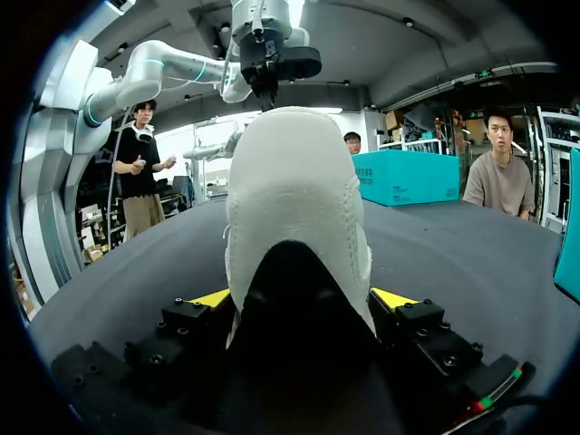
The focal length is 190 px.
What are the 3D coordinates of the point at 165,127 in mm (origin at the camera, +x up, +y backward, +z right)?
(2728, -3841, -3957)

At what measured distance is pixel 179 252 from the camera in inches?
9.68

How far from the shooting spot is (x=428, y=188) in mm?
433

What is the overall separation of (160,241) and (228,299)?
32.8cm

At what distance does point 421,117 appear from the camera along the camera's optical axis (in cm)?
256.9

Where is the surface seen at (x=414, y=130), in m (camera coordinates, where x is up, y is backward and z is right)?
(1.846, -3.031, 2.208)

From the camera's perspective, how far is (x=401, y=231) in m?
0.265

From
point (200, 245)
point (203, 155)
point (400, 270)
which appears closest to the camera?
point (400, 270)

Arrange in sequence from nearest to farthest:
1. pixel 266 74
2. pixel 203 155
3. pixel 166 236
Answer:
pixel 266 74 < pixel 166 236 < pixel 203 155

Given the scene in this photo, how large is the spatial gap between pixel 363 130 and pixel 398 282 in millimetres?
5504

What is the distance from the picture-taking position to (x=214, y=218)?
0.458 meters

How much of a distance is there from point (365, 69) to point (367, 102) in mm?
1223

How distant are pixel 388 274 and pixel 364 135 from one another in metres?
5.417

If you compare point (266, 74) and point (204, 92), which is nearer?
point (266, 74)

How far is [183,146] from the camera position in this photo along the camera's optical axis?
4.149 meters

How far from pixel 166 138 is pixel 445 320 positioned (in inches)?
241.38

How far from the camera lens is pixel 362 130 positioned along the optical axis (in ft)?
15.576

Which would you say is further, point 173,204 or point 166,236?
point 173,204

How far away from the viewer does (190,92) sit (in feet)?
11.448

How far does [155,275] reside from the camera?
0.177 m

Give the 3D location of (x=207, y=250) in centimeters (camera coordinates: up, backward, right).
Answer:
(-4.0, -25.0, -14.0)

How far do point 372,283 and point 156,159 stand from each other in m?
1.795
